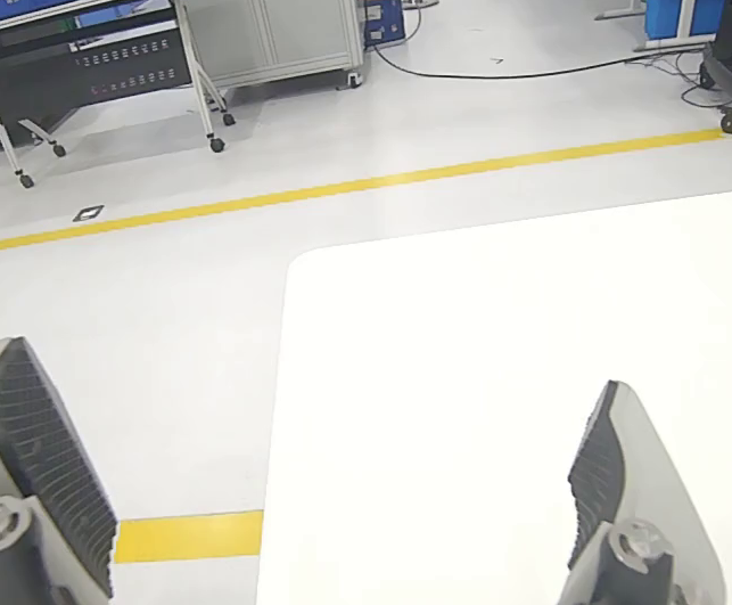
Query: Find out if pixel (85,149) is farther than 2.2m from the camera
a. No
b. Yes
Result: b
Query: Please identify which of pixel (384,48) and pixel (220,57) is nearest the camera.
a. pixel (384,48)
b. pixel (220,57)
Result: b
Query: Relative to the camera, is pixel (351,98) farther off than pixel (548,23)?
a. Yes
b. No
Result: b
